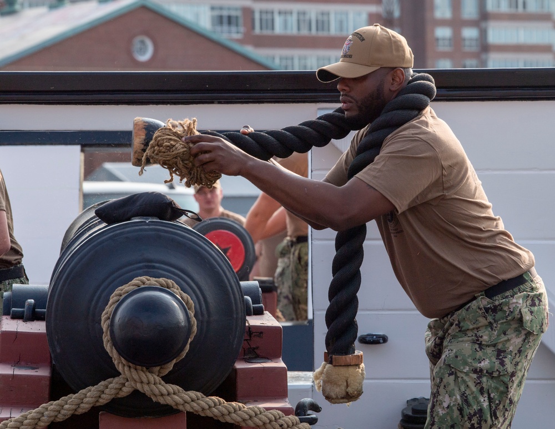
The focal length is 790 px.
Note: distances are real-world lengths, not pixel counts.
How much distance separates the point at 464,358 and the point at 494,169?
1616 mm

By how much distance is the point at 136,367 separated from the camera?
2.23m

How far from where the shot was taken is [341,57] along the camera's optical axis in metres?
2.76

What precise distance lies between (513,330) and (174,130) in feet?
4.08

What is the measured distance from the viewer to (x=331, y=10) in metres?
55.1

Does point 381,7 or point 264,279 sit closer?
point 264,279

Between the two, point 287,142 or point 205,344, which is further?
point 287,142

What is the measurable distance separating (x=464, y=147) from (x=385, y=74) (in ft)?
4.43

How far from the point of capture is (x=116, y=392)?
2252mm

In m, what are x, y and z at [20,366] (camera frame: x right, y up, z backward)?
(-0.84, -0.50, -2.60)

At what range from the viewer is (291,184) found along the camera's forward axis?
7.89 feet

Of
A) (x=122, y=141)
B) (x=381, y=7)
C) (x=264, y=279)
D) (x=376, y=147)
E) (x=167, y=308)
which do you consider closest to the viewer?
(x=167, y=308)

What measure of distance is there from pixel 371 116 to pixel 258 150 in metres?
0.40

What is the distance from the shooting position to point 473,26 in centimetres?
5997

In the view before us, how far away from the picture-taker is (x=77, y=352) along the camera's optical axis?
2.31m

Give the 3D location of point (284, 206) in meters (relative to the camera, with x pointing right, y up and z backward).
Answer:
(0.02, 0.03, -2.48)

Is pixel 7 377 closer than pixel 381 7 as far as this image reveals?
Yes

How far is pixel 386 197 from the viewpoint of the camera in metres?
2.38

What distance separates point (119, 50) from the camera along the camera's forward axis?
123ft

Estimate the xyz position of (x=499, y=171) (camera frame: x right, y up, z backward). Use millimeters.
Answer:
(1085, 209, -3875)

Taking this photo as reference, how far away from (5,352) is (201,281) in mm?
764

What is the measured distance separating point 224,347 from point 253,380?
11.5 inches

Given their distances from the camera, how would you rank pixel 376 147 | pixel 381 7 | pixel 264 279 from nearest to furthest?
pixel 376 147 < pixel 264 279 < pixel 381 7
